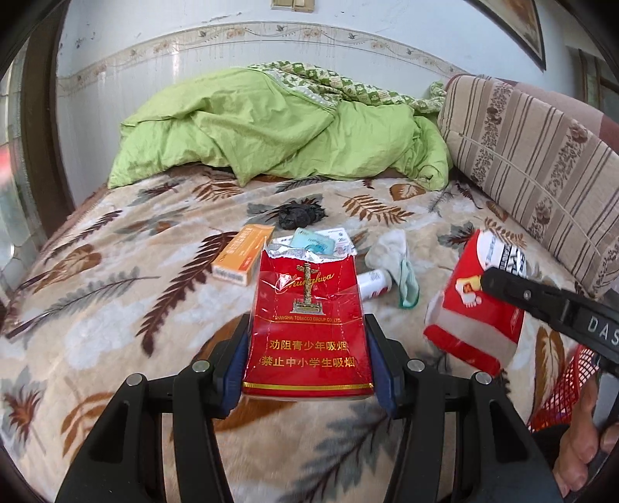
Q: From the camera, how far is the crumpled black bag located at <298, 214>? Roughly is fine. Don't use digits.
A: thirty-seven centimetres
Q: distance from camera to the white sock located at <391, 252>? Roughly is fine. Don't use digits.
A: twenty-seven centimetres
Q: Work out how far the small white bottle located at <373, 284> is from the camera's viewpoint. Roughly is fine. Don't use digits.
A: twenty-six centimetres
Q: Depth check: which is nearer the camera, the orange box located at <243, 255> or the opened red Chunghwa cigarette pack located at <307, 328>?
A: the opened red Chunghwa cigarette pack
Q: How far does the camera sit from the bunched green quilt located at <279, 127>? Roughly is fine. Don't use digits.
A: fifty-four centimetres
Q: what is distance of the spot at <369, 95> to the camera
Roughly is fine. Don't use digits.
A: sixty-eight centimetres
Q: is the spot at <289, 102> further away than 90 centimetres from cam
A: no
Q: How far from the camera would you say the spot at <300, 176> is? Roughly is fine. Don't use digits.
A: sixty-one centimetres
